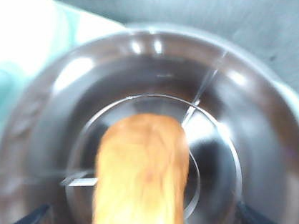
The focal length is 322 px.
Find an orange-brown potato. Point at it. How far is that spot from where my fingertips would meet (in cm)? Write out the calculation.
Where the fingertips would meet: pixel (145, 214), depth ≈ 12.3 cm
Orange-brown potato: pixel (139, 199), depth ≈ 16.1 cm
Ahead = object depth − fingertip depth = 16.1 − 12.3 = 3.8 cm
Right of the fingertips ≈ -0.3 cm
Down from the fingertips ≈ 0.1 cm
Distance = √(ahead² + right² + down²) = √(3.8² + (-0.3)² + 0.1²) = 3.8 cm
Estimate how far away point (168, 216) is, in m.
0.163
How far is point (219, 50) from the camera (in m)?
0.155
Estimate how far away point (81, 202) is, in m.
0.209
